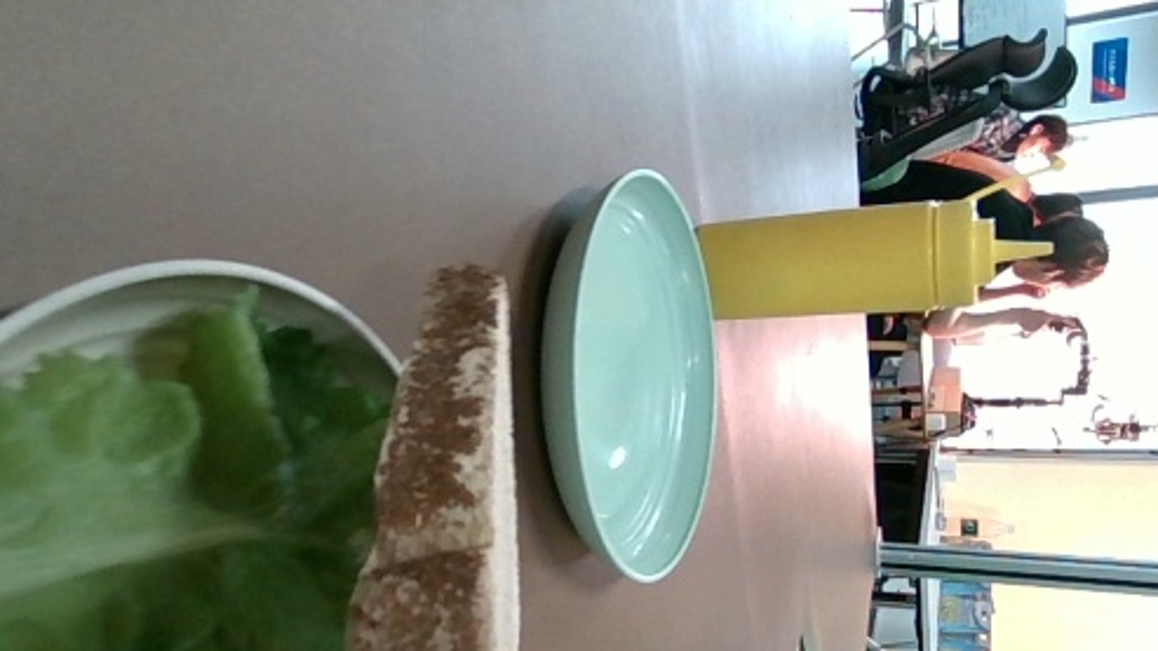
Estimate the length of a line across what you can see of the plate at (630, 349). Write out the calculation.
True size ≈ 19.9 cm
Edge pixels: (628, 175), (628, 576)
Apparent size = 576 − 175 = 401 px
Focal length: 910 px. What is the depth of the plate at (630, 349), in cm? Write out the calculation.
Depth = focal length × true size / apparent size = 910 × 19.9 / 401 = 45.2 cm
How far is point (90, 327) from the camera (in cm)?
19.2
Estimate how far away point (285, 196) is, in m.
0.261
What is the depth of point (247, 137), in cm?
24.8
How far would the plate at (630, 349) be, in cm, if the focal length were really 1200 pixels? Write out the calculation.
Depth = focal length × true size / apparent size = 1200 × 19.9 / 401 = 59.6 cm
